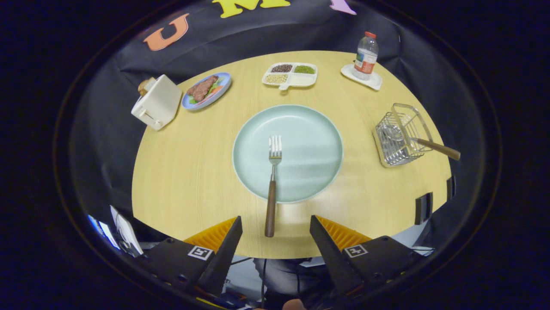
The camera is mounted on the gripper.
Does the pale green plate seen at (308, 168) measure under 12 in across? Write 1 for yes and 0 for no. Answer: 1
From the fork seen at (276, 144) to the pale green plate seen at (308, 168): what is the 3D move in camera-relative left/right, up/down and forward/back? Answer: Right 2.2 in / down 2.0 in / back 1.0 in.
